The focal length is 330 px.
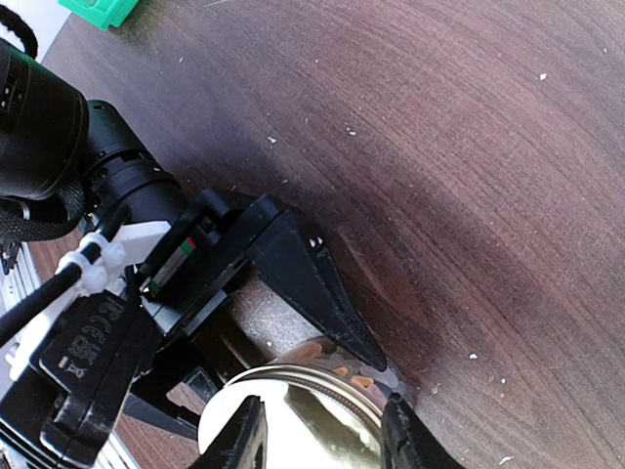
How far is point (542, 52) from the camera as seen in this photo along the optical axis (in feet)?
0.448

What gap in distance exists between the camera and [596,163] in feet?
0.411

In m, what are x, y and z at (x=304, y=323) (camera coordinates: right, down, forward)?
(-0.007, 0.049, 0.173)

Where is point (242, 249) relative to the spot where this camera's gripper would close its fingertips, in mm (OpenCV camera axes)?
(-29, -48, 28)

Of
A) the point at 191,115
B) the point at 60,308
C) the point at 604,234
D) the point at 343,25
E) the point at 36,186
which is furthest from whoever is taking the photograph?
the point at 191,115

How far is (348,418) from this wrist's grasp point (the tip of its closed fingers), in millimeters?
11

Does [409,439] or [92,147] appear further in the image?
[92,147]

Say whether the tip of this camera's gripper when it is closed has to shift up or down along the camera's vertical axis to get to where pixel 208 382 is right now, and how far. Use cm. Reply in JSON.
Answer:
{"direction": "down", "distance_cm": 3.4}

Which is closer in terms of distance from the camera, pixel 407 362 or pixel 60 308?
pixel 60 308

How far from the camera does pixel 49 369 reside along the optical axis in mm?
50

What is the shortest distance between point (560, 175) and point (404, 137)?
0.275 feet

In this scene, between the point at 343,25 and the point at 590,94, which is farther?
the point at 343,25

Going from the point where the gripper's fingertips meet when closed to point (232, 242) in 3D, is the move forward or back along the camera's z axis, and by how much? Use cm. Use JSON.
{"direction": "forward", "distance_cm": 2.8}

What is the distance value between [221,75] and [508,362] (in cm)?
24.6

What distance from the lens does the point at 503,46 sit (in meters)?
0.145

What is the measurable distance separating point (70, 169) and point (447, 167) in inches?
6.99

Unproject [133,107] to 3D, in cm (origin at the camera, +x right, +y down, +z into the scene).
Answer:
(-15.7, -10.6, 23.9)

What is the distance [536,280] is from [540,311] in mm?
15

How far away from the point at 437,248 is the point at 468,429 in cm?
9.7

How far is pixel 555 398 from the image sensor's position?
12.4cm

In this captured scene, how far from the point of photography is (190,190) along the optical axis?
0.206m

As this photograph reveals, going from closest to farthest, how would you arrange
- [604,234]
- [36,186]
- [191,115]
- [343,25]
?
[36,186]
[604,234]
[343,25]
[191,115]

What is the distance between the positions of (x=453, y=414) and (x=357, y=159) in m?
0.142

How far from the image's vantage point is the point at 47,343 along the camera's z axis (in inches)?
2.15

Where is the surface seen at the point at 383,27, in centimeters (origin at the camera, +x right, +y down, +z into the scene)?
(3.9, -12.2, 17.0)

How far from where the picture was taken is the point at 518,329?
13.5 centimetres

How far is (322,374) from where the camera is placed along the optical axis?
0.354 feet
